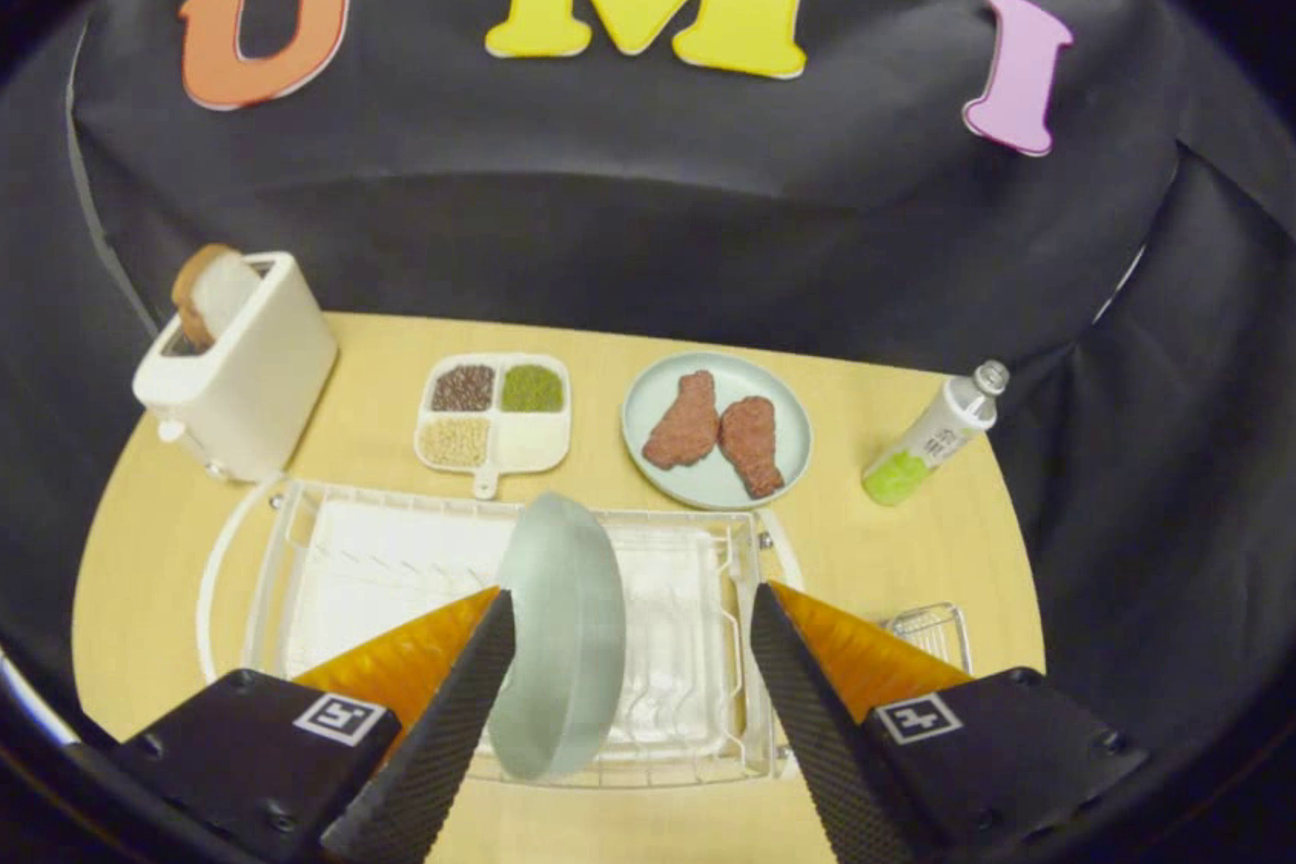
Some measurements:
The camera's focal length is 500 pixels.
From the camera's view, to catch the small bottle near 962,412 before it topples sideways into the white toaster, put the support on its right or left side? left
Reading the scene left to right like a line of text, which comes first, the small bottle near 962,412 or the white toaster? the white toaster
